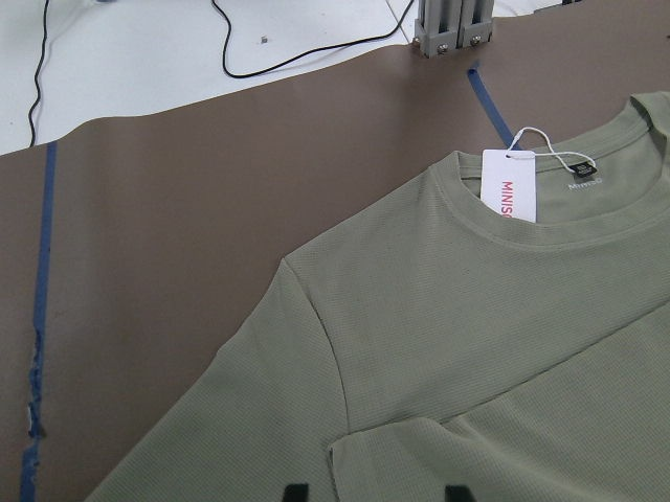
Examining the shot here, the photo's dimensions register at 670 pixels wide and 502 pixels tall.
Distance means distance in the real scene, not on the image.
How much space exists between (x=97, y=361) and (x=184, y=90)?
0.418 meters

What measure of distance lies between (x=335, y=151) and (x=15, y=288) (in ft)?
0.932

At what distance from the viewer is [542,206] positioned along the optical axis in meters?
0.369

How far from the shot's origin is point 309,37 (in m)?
0.671

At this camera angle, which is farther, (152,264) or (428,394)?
(152,264)

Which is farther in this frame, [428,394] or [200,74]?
[200,74]

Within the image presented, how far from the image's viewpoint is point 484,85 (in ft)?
1.444

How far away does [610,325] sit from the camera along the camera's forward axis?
0.317m

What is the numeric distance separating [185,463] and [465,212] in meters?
0.262

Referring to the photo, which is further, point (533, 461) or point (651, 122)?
point (651, 122)

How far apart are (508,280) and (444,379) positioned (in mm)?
86

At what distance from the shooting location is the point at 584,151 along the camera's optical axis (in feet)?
1.281

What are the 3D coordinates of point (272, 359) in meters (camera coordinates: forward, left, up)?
(0.331, 0.044, -0.075)

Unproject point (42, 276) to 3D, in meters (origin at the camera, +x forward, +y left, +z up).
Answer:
(0.390, 0.237, -0.022)

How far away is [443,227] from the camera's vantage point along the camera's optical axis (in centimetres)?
36.8

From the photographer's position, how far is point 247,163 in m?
0.426

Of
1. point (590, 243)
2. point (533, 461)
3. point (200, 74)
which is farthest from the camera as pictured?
point (200, 74)

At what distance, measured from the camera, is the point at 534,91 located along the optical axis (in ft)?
1.410

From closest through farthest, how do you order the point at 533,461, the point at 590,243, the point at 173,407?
the point at 533,461, the point at 173,407, the point at 590,243

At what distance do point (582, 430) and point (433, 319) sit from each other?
0.357 ft

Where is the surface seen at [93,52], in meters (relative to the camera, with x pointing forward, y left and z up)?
(0.708, 0.356, 0.289)

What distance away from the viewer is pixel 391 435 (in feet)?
0.963

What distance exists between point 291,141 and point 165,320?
0.188 m
